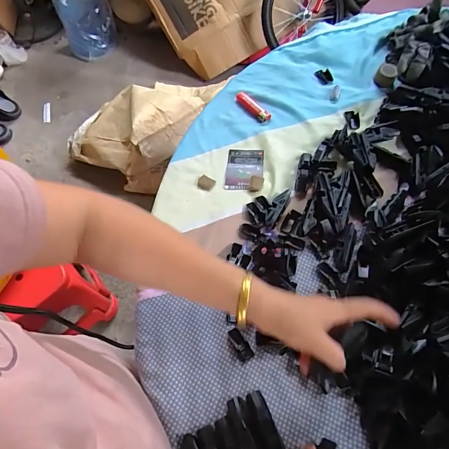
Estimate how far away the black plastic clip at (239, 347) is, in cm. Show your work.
Edges: (231, 329), (248, 361)
Real size: about 4.6 cm
Apparent size = sqrt((248 - 231)^2 + (361 - 329)^2) = 36 px
Focal length: about 350 px
Distance from the camera = focal length * real size / apparent size = 350 * 4.6 / 36 = 44.7 cm
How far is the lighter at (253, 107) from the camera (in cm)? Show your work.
Edges: (236, 94), (268, 120)
Real size: about 7.7 cm
Apparent size = sqrt((268 - 236)^2 + (120 - 94)^2) = 41 px
Distance from the camera = focal length * real size / apparent size = 350 * 7.7 / 41 = 65.7 cm
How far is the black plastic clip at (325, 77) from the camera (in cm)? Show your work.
Edges: (320, 69), (328, 84)
Real size: about 3.3 cm
Apparent size = sqrt((328 - 320)^2 + (84 - 69)^2) = 17 px
Distance from the camera = focal length * real size / apparent size = 350 * 3.3 / 17 = 67.9 cm
